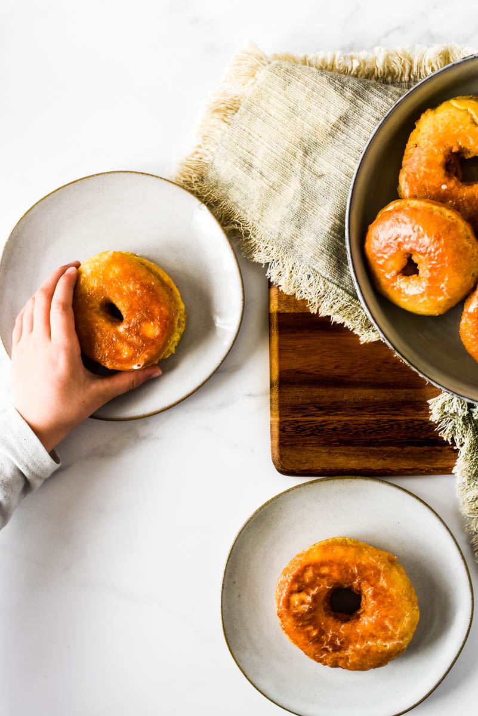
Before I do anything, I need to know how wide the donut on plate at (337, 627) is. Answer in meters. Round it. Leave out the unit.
0.09

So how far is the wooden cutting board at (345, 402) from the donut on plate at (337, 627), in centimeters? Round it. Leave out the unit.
14

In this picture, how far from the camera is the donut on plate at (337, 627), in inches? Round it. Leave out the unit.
19

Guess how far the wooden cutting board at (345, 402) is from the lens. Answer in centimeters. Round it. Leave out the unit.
50

